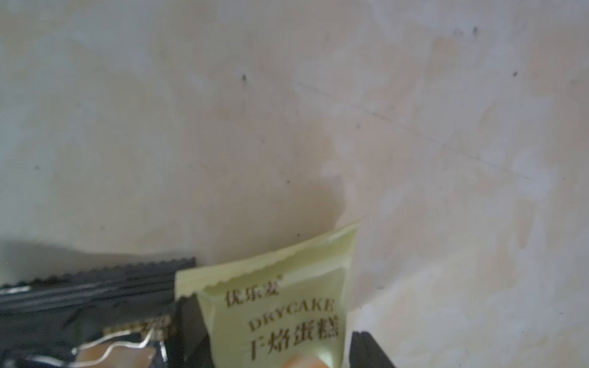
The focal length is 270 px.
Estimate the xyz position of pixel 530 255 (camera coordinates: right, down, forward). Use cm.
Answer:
(10.1, 2.9, 11.9)

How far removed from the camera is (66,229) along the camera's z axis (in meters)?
0.074

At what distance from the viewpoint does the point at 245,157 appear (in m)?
0.079

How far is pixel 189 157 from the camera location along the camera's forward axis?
0.076 metres

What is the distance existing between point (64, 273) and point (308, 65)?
89 mm

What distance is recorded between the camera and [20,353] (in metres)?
0.069

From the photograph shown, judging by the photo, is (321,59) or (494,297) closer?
(321,59)

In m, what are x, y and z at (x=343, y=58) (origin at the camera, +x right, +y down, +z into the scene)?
(0.014, -0.033, 0.076)

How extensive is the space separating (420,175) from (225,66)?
0.231ft

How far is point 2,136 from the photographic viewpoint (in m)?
0.064

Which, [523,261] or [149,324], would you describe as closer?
[149,324]

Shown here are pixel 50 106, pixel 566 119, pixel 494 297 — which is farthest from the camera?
pixel 494 297

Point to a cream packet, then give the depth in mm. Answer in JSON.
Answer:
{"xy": [268, 287], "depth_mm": 76}

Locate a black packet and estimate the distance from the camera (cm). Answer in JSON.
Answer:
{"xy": [76, 304], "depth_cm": 7.5}

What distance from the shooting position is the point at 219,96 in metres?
0.073

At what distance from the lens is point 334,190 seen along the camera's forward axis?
0.089m

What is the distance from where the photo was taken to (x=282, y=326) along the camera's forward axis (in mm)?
79

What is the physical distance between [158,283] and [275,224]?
3.9 centimetres

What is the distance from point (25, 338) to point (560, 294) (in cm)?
20.7
